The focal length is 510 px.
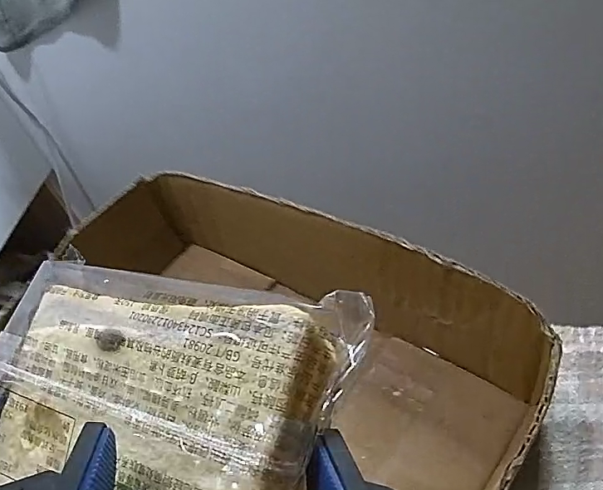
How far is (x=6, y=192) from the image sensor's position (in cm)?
69.2

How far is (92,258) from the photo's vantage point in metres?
0.296

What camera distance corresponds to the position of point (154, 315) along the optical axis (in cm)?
13.4

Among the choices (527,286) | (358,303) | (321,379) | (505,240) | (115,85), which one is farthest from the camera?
(527,286)

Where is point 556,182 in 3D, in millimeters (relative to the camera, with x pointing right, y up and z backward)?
(359, 95, -654)

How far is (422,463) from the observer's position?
0.206 meters

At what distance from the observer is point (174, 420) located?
116 millimetres

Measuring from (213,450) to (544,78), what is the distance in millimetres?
603

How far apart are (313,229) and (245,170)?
51.0cm

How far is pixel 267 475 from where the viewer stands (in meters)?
0.104

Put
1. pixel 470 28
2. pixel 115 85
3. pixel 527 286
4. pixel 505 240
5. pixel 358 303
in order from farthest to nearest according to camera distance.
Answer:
pixel 527 286 → pixel 505 240 → pixel 115 85 → pixel 470 28 → pixel 358 303

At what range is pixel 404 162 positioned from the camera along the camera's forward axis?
0.683 m

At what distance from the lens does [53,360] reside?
0.456 ft

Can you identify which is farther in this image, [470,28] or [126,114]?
[126,114]

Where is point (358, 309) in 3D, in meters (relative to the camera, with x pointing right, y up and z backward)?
(0.017, -0.019, -0.151)

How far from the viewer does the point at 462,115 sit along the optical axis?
0.614m

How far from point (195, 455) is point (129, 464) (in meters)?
0.019

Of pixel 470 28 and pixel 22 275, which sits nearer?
pixel 470 28

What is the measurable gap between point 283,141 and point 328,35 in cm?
17.3

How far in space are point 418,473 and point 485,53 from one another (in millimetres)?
502

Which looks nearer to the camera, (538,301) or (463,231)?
(463,231)

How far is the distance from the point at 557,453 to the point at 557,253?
62.3cm

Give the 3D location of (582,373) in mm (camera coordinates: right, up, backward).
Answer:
(140, -56, -218)
